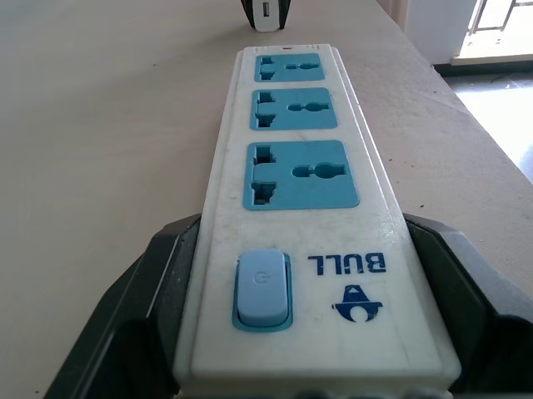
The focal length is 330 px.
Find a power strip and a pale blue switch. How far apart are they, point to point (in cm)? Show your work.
Power strip: pixel (310, 297), depth ≈ 7.3 cm
Pale blue switch: pixel (261, 278), depth ≈ 7.3 cm
Difference across the image ≈ 1.2 cm
Depth difference = 7.3 - 7.3 = 0.0 cm
Total distance = √(difference across the image² + depth difference²) = √(1.2² + 0.0²) = 1.2 cm
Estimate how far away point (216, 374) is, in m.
0.063
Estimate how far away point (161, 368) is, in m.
0.063
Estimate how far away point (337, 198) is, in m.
0.094
